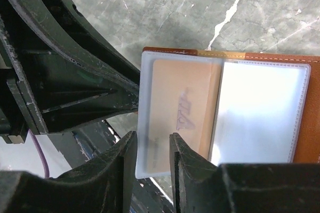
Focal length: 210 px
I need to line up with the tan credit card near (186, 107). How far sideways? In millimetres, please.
22 millimeters right.
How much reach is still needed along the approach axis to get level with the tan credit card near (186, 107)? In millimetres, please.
19 millimeters.
